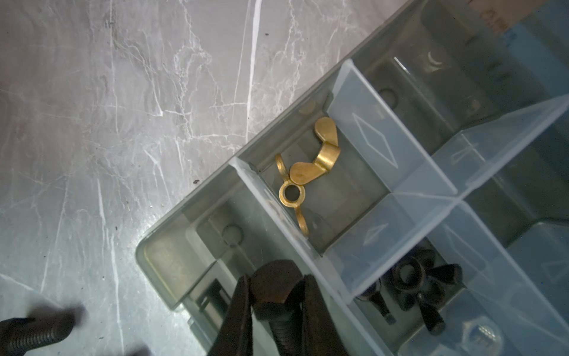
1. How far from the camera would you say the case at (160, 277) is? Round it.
10 cm
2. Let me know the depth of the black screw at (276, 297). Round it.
8 cm
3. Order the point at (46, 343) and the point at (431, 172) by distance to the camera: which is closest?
the point at (431, 172)
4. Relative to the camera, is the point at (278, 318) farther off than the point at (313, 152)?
no
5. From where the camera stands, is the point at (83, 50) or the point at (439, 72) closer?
the point at (439, 72)
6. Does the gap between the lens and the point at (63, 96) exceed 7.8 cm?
yes
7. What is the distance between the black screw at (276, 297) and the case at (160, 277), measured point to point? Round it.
6 cm
